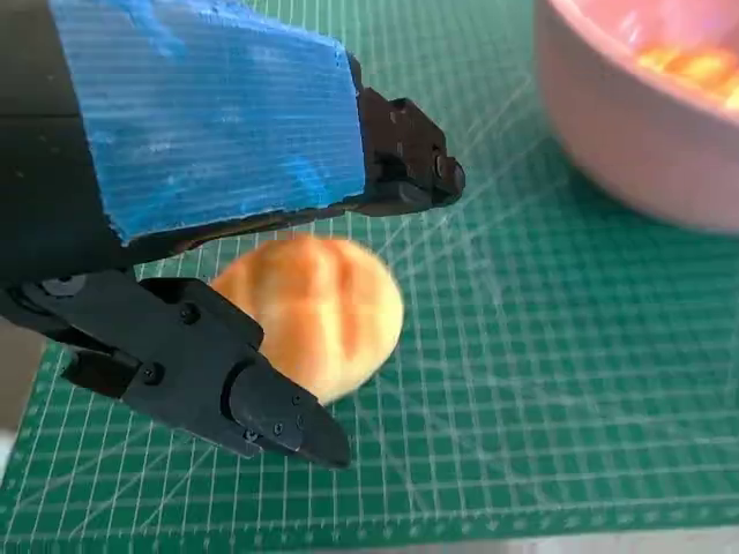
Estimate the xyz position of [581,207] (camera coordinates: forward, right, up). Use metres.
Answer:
(0.230, 0.109, 0.037)

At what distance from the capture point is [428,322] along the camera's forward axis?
0.204 meters

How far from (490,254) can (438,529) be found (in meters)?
0.122

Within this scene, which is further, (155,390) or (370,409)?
(370,409)

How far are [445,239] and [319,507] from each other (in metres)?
0.132

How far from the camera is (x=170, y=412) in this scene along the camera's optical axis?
7.8 cm

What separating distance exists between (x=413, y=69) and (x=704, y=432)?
9.74 inches

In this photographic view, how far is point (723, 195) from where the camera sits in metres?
0.158

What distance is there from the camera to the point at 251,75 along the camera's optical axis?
62 millimetres

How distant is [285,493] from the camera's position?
0.171 m

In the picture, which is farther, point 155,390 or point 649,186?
point 649,186

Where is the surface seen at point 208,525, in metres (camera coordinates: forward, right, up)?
(0.167, -0.059, -0.091)

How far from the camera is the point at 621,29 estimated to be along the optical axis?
256 mm

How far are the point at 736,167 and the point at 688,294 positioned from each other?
78 mm

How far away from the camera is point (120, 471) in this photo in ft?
0.582

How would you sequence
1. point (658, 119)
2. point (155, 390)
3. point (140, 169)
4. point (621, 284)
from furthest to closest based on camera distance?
point (621, 284) → point (658, 119) → point (155, 390) → point (140, 169)

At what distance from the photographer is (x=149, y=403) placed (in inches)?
2.97

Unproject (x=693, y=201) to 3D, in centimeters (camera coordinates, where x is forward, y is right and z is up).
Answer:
(16.8, 12.2, 2.9)

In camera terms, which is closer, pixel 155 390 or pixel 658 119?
pixel 155 390

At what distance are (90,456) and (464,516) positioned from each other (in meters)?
0.149

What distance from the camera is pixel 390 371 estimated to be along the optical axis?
19.3 cm

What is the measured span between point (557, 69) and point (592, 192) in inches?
3.15

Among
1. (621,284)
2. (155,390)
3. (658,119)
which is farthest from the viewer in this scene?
(621,284)
